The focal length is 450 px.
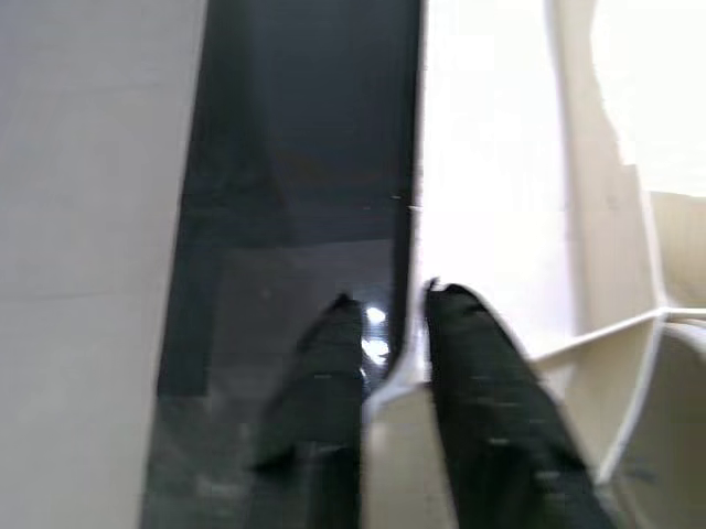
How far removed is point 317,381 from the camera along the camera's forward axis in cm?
6.7

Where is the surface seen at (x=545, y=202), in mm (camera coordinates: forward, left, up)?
(190, -82, 25)

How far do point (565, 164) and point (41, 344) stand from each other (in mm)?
959

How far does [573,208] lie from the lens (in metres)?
0.19

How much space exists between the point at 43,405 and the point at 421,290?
3.151 ft

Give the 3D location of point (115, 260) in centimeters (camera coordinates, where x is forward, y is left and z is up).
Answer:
(86.2, 46.1, 0.2)

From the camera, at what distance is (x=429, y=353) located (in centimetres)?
8.4

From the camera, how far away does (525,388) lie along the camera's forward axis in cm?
6.5

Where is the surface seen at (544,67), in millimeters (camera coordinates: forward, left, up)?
(220, -95, 96)

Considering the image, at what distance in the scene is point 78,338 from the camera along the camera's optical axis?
837 mm

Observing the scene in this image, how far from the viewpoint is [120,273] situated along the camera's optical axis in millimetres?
856

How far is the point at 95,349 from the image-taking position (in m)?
0.83

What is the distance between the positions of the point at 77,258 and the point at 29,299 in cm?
11.8

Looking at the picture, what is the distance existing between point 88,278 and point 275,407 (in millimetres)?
937

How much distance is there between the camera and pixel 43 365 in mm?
833

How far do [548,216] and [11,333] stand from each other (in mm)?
1001

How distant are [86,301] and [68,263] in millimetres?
88

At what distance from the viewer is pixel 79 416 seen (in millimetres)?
811
